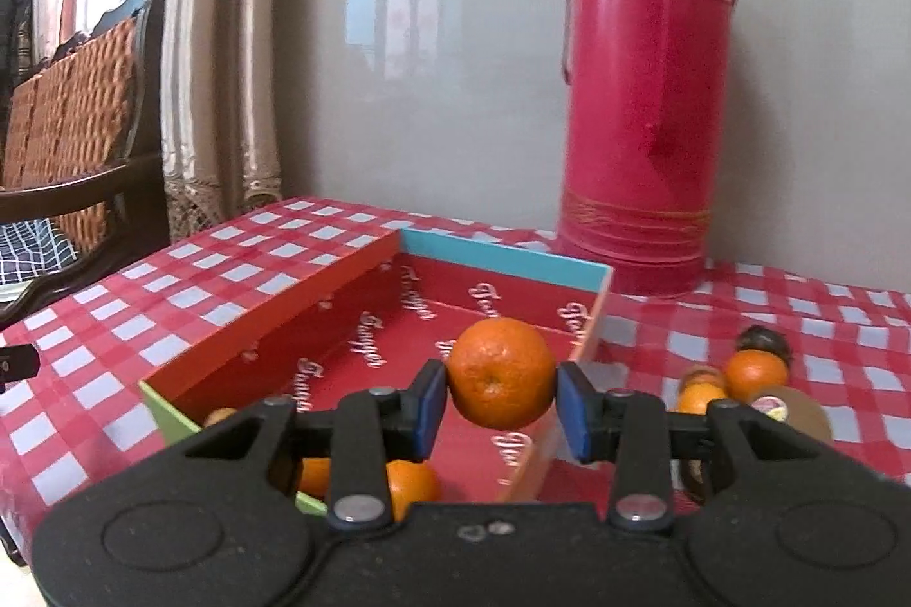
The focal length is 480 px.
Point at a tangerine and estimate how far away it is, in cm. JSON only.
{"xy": [501, 371], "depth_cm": 11.9}
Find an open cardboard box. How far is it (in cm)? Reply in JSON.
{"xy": [276, 317], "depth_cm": 25.6}
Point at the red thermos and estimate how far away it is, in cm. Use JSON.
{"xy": [646, 92], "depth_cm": 34.2}
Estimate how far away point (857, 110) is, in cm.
39.9
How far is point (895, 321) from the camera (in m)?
0.351
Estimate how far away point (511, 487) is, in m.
0.141
